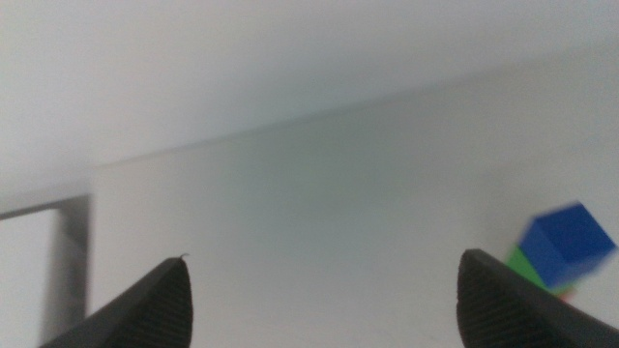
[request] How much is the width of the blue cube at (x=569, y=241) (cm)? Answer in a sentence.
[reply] The estimated width of the blue cube at (x=569, y=241) is 6.6 cm.
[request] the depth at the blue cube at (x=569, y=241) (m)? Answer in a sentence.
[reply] The depth of the blue cube at (x=569, y=241) is 0.378 m.
